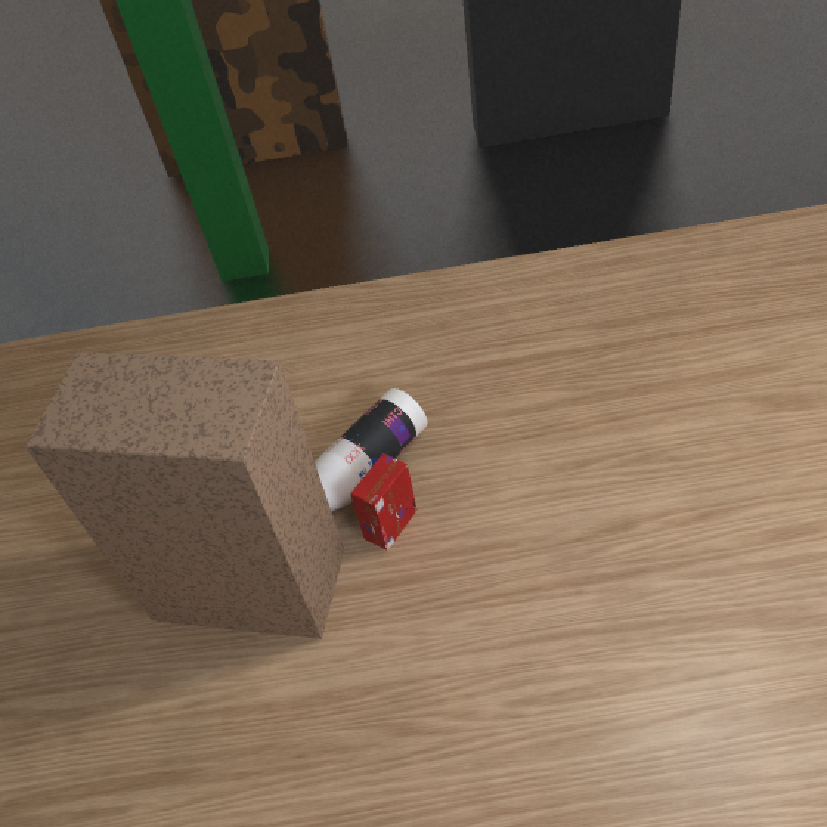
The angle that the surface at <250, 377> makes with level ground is 0 deg.
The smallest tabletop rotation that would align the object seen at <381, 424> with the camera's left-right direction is 50 deg.
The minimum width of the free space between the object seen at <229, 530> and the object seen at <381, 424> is 0.2 inches.
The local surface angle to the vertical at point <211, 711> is 90 deg.
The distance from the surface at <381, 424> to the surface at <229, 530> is 8.4 inches.
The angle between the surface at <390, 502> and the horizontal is 90 deg.
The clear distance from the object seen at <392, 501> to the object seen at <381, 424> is 0.7 inches.
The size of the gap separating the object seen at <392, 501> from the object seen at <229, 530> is 0.7 inches.
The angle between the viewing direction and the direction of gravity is 41 deg.
